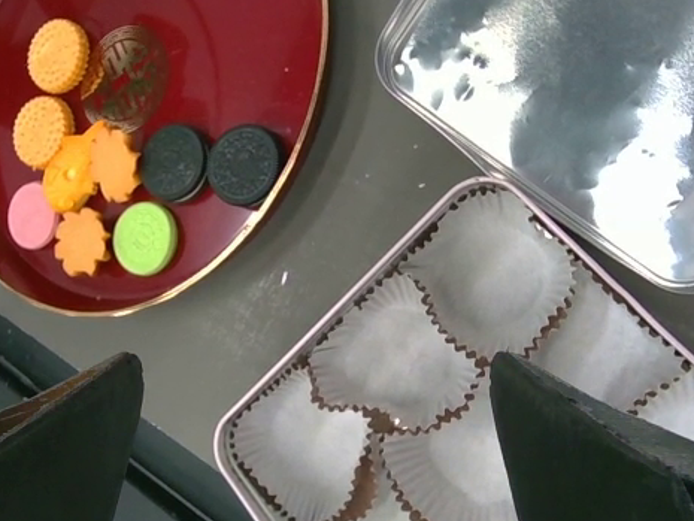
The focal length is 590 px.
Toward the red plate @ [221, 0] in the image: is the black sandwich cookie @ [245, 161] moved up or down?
up

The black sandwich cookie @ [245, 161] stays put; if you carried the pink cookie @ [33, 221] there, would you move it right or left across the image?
right

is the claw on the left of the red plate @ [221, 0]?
nope

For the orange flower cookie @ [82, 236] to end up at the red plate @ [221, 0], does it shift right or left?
right

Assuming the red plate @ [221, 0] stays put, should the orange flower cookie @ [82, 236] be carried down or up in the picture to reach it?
up

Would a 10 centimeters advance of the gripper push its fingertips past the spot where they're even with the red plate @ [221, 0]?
nope

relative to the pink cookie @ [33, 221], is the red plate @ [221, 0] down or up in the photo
up

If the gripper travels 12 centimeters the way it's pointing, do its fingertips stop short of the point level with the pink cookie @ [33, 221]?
yep

